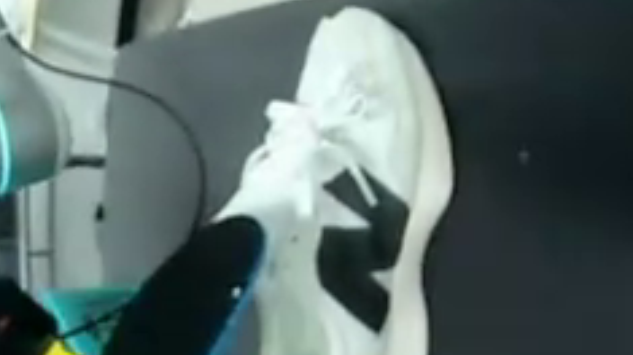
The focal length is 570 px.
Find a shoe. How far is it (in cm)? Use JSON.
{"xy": [351, 178], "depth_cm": 34.9}
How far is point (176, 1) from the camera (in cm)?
271.8
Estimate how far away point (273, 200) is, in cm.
34.6
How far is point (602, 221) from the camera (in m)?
0.278
